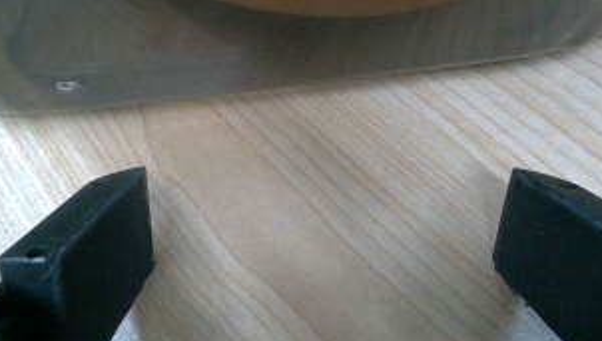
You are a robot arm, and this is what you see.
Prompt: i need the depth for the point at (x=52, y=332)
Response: 60 mm

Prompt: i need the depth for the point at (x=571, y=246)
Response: 72 mm

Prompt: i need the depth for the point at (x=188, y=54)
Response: 103 mm

